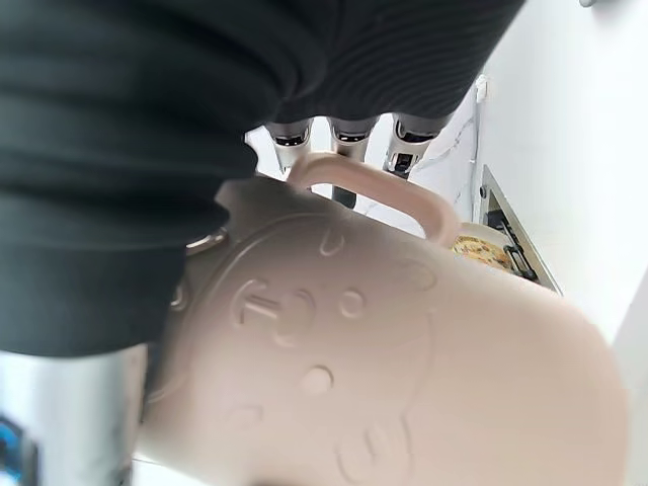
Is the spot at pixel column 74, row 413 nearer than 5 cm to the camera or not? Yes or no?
no
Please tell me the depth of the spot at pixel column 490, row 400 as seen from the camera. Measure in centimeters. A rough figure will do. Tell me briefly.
I'd say 9 cm.
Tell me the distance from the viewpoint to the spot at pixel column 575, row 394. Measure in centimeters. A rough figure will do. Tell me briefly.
8 cm from the camera.
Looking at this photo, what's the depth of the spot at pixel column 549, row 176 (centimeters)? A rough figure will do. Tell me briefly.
37 cm from the camera.
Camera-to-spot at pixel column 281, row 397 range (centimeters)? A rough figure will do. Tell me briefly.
9 cm, roughly.
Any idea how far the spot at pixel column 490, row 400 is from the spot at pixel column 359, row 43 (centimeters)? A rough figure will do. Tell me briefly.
About 9 cm apart.
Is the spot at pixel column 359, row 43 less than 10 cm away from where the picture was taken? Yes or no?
yes
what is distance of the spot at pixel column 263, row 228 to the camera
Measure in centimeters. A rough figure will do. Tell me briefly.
About 10 cm.
